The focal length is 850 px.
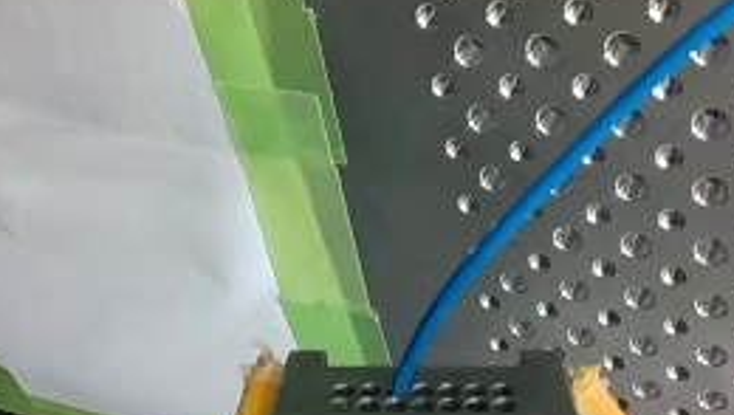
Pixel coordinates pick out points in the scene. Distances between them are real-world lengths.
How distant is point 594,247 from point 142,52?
0.159 m

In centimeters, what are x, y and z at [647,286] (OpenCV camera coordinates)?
(8.3, 2.3, 24.6)

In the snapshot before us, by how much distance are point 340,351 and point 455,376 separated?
0.727ft

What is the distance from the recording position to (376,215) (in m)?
0.281

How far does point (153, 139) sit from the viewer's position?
315 millimetres

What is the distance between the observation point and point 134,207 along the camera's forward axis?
1.143ft

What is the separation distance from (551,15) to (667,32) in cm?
2.8

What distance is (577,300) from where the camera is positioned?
0.863ft

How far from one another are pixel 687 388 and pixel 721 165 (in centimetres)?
8.6

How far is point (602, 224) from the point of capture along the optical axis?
241 mm

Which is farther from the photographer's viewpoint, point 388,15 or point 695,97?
point 388,15

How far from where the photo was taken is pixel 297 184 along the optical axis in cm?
29.0

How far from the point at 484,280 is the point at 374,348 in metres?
0.069

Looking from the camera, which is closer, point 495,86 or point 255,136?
point 495,86

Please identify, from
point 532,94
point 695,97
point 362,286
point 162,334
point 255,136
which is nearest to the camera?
point 695,97

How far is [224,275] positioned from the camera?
342 mm

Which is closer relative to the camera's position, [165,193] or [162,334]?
[165,193]

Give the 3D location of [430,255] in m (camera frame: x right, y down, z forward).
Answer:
(0.021, 0.016, 0.281)

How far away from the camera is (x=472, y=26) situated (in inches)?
8.77

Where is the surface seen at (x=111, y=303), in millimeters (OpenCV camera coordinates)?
(-120, 46, 406)

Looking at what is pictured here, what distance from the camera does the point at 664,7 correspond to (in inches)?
7.82

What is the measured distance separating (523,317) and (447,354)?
1.66 inches

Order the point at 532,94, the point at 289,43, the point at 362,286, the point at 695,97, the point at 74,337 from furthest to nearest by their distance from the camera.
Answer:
the point at 74,337
the point at 362,286
the point at 289,43
the point at 532,94
the point at 695,97
